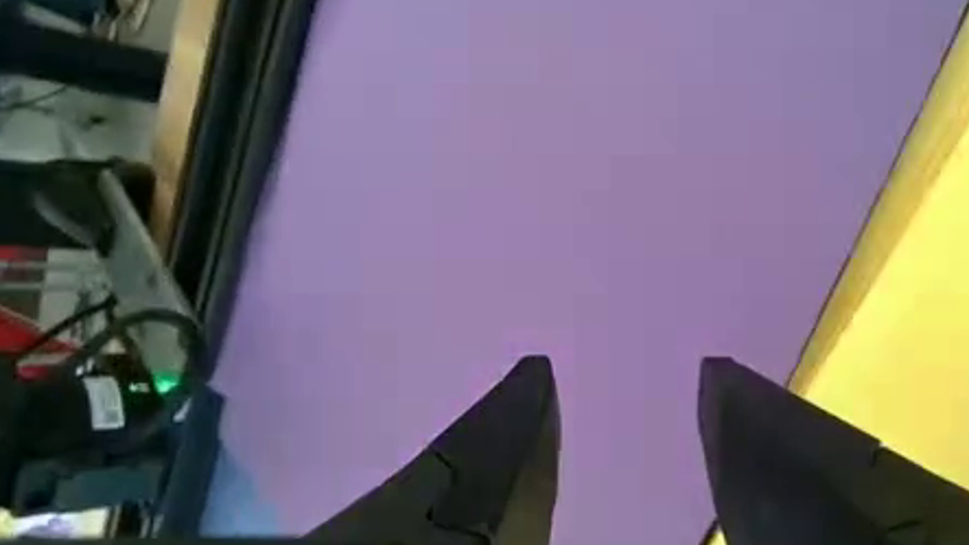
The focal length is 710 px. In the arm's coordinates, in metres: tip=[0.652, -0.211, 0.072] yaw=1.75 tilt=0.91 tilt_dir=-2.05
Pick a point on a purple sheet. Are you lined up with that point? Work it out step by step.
Purple sheet: pixel (624, 58)
Spot straight below the gripper: (807, 386)
Gap right in the picture: about -0.041 m
Gap up in the picture: about 0.082 m
Picture right, in the arm's axes = (cos(yaw), sin(yaw)) = (cos(1.75), sin(1.75)) = (-0.178, 0.984)
Picture up, in the arm's axes = (-sin(yaw), cos(yaw)) = (-0.984, -0.178)
Move = gap right * picture right + gap up * picture up = -0.041 * (-0.178, 0.984) + 0.082 * (-0.984, -0.178) = (-0.073, -0.055) m
New position = tip + move = (0.652, -0.211) + (-0.073, -0.055) = (0.579, -0.266) m
Distance to move = sqrt((-0.073)^2 + (-0.055)^2) = 0.091 m
Lined up (within 0.02 m)? 0.091 >= 0.02, so no
